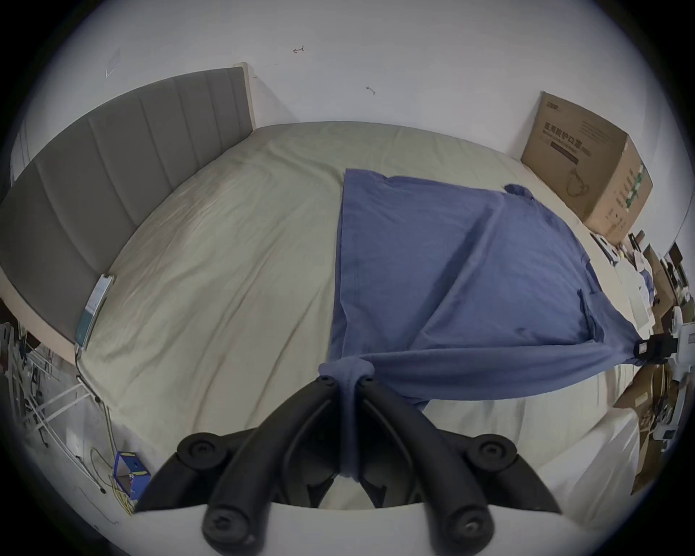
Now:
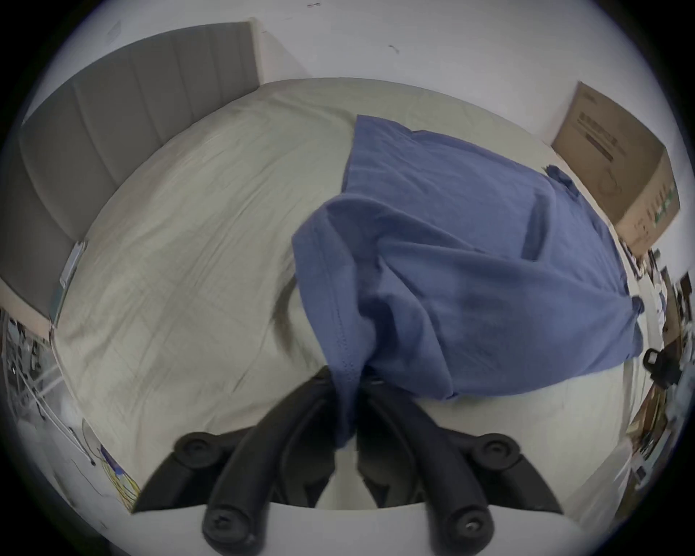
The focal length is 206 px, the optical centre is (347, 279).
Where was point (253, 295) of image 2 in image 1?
[286, 316]
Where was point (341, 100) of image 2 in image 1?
[328, 154]
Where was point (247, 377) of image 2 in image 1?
[287, 369]
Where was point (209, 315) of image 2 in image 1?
[255, 332]
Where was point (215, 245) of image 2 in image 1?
[252, 284]
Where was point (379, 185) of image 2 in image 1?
[364, 235]
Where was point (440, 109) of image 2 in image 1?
[412, 151]
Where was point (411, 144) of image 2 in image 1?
[387, 195]
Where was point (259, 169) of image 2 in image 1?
[274, 225]
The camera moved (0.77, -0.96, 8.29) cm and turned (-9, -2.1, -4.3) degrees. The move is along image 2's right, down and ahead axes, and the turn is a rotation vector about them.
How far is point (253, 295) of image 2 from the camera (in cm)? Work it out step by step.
Same point in image 1: (286, 316)
Lens distortion: too large to triangulate
Depth by eye ≈ 13.6 cm
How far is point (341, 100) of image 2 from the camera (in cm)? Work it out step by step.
Same point in image 1: (328, 154)
Lens distortion: too large to triangulate
Depth by eye ≈ 36.0 cm
